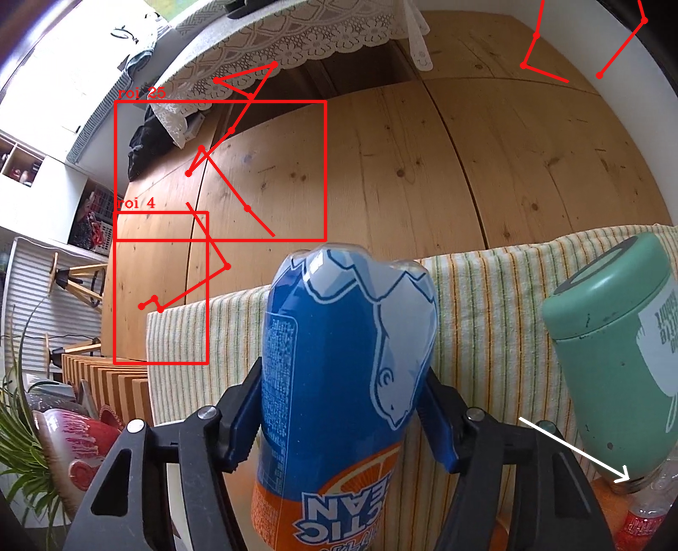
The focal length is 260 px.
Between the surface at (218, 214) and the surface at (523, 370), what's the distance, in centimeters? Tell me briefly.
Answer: The distance is about 70.9 cm.
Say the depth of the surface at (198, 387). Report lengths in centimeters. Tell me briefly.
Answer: Estimated at 17.3 cm.
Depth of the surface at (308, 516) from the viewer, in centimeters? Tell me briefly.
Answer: Estimated at 6.6 cm.
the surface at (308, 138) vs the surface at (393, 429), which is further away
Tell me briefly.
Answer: Looks like the surface at (308, 138).
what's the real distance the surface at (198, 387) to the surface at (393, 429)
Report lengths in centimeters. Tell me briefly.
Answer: Looks like 16.6 cm.
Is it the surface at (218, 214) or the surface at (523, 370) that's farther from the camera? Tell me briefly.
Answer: The surface at (218, 214) is further.
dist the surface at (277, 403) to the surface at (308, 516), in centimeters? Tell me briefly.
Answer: My estimate is 4.6 cm.
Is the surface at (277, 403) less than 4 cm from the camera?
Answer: Nope.
